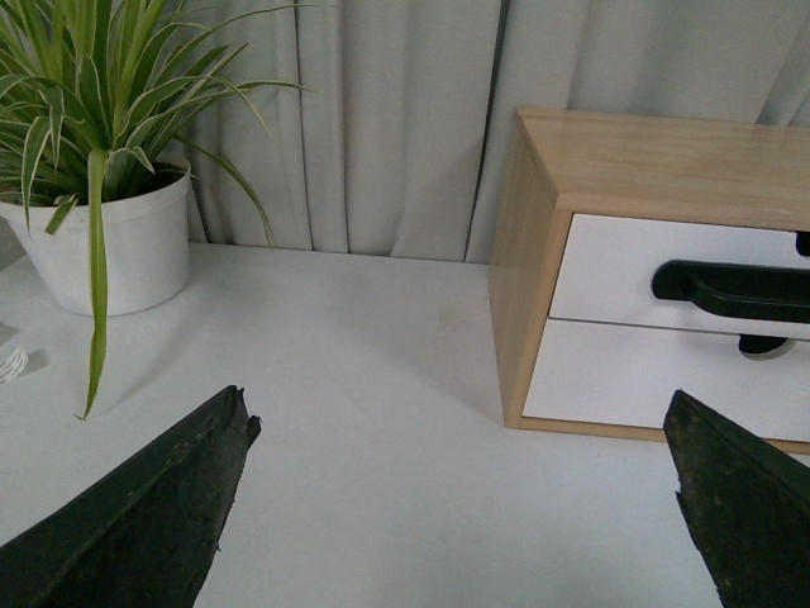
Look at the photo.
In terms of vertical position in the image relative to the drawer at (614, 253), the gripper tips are further down.
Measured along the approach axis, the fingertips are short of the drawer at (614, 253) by 22.7 cm.
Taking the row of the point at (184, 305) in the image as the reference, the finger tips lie below it.
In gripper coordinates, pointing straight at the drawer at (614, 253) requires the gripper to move down.
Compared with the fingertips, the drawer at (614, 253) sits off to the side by 12.9 cm to the right.
